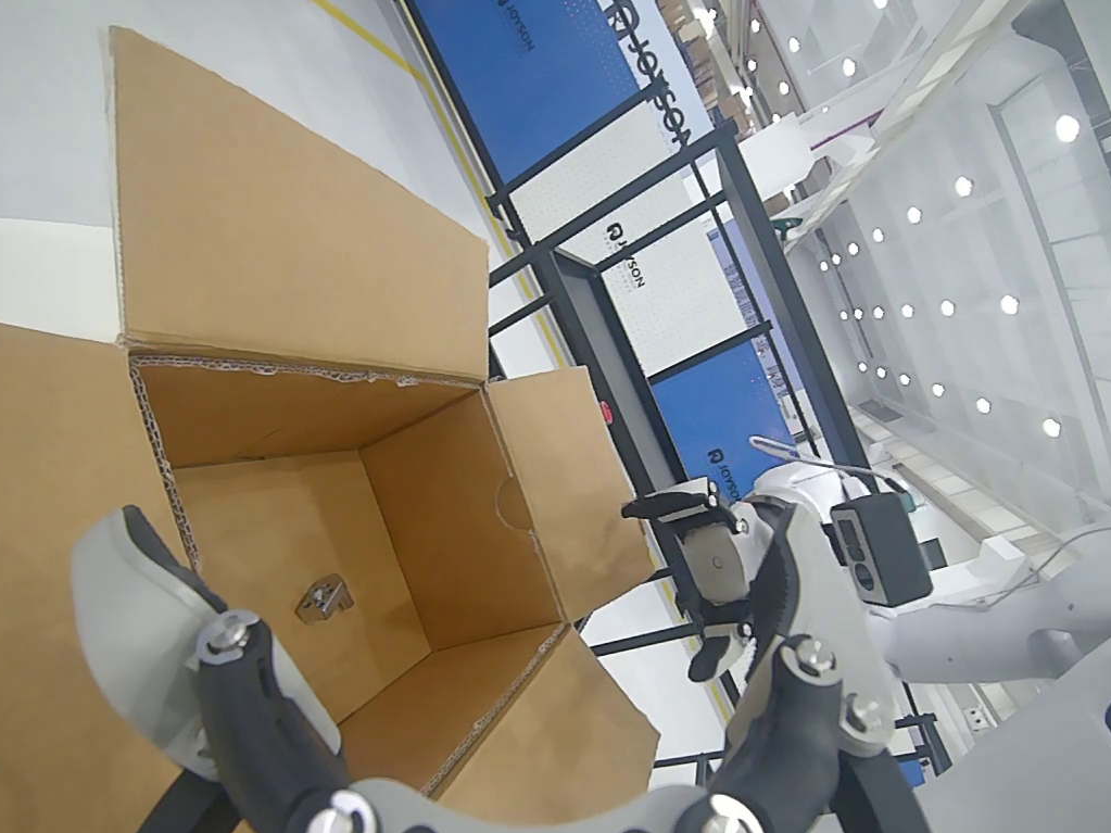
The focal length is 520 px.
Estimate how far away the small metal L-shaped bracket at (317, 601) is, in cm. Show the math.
Physical size ≈ 4.8 cm
Endpoints: (295, 614), (348, 586)
Size in pixels = √((348 − 295)² + (614 − 586)²) = 60 px
Depth = focal length × physical size / size in pixels = 520 × 4.8 / 60 = 41.6 cm
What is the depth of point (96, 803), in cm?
12.8
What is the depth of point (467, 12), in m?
2.786
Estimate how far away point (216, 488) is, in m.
0.365
